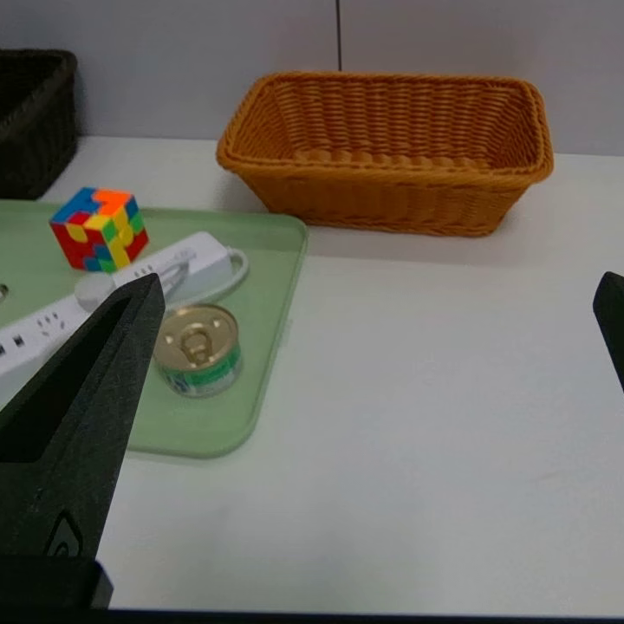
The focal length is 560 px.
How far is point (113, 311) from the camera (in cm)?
10.3
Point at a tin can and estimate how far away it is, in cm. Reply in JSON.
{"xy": [198, 334], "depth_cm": 42.1}
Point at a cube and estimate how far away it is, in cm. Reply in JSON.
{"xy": [99, 228], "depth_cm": 47.4}
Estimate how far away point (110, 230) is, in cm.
48.7
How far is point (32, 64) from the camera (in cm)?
63.3
